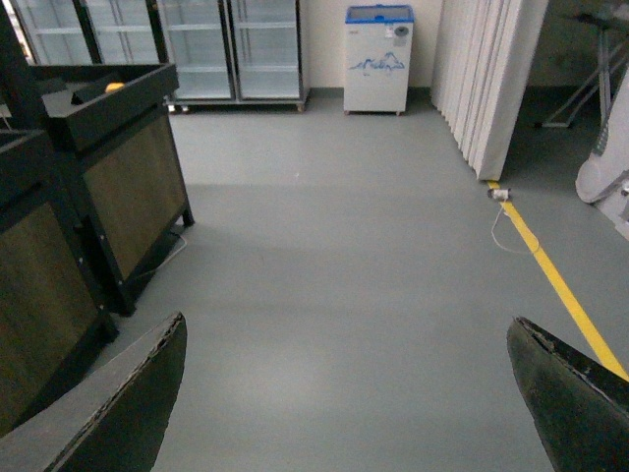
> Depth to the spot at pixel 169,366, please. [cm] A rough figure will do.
9
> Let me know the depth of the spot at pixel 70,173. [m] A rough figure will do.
1.09
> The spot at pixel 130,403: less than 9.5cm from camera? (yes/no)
Yes
